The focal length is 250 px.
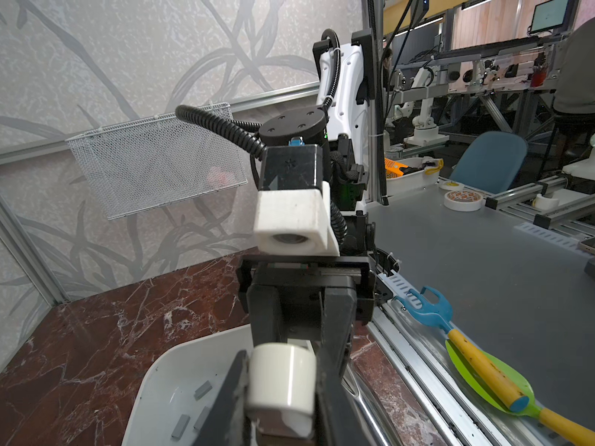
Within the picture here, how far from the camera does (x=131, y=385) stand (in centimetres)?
41.6

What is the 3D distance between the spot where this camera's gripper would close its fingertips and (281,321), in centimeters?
7.5

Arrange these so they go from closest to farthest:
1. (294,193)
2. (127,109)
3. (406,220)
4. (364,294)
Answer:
(294,193) → (364,294) → (127,109) → (406,220)

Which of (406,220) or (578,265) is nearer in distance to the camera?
(578,265)

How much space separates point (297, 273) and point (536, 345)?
432 mm

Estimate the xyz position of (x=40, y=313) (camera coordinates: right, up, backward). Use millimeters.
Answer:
(-675, -223, -619)

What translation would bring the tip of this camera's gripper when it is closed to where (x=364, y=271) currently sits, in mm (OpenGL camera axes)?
(53, 19, -85)

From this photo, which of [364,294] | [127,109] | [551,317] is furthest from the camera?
[127,109]

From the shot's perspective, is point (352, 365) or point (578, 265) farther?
point (578, 265)

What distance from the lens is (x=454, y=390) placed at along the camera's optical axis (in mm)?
354

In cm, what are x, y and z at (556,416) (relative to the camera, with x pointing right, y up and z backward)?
(28.6, -20.1, -29.6)

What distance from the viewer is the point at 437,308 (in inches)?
16.87

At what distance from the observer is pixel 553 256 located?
0.541 metres

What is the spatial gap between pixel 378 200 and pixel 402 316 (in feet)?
1.552

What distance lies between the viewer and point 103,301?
2.047 ft

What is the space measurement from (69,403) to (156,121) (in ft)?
1.796

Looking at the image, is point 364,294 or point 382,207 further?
point 382,207

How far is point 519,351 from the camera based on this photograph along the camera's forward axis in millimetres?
386

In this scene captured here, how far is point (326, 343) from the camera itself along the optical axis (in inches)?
5.78

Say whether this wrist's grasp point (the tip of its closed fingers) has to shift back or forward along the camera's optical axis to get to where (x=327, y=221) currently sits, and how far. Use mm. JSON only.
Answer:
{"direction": "forward", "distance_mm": 28}

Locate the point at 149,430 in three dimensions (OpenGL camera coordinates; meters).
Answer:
(-0.198, -0.259, -0.324)

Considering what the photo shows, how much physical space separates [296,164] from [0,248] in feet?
2.851

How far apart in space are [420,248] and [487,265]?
12.9cm

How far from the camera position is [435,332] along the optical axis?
1.408 ft

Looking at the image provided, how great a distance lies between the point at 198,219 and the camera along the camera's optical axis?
750mm

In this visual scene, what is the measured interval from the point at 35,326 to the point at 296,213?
84.1 centimetres

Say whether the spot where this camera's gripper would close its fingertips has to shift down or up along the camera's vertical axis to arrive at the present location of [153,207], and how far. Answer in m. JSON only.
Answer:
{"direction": "up", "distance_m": 0.085}
